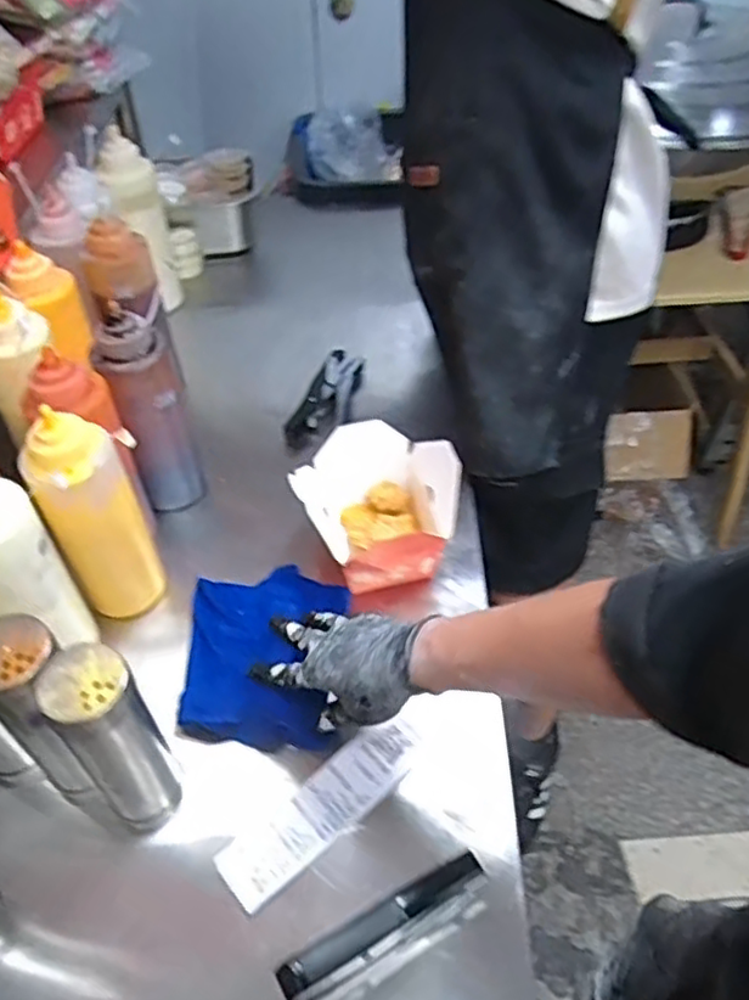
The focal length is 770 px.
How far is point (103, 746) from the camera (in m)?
0.578
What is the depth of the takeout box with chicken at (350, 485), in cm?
82.0
